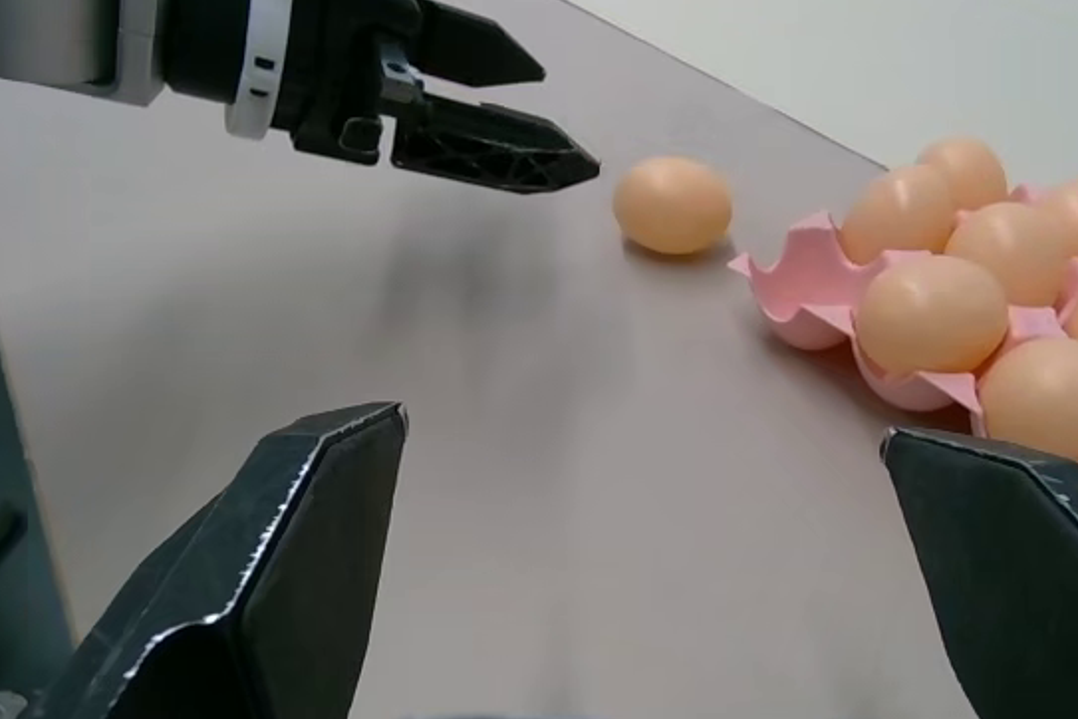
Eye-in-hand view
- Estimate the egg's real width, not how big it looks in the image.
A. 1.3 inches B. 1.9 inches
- B
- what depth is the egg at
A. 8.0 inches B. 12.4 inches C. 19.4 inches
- B
